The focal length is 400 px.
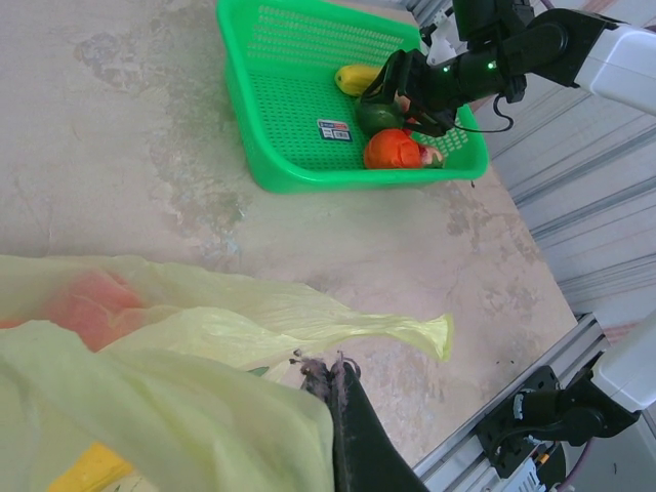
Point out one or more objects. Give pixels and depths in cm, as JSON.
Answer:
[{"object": "basket", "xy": [309, 179], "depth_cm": 39.9}, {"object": "small label card", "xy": [333, 129], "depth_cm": 57.6}]

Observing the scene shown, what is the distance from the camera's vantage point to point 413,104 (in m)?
0.505

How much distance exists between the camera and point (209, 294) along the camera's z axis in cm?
35.3

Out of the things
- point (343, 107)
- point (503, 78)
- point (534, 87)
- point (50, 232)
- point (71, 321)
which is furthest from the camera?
point (534, 87)

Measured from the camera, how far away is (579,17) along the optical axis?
357mm

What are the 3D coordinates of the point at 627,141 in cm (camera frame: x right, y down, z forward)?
(50.2, -16.8, 65.3)

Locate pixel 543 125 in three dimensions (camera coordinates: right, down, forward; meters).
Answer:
(0.413, -0.221, 0.744)

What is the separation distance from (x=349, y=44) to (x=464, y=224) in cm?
33.4

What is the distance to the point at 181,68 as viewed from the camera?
19.32 inches

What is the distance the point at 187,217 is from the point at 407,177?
258 millimetres

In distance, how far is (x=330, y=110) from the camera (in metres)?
0.590

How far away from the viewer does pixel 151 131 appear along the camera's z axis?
1.440 feet

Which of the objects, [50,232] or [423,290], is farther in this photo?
[423,290]

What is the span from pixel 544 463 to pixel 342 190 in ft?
1.542

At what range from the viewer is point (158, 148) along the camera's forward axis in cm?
43.6

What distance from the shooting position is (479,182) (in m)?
0.723

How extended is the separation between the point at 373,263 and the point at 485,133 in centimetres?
48.7

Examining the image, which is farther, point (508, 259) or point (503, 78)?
point (508, 259)
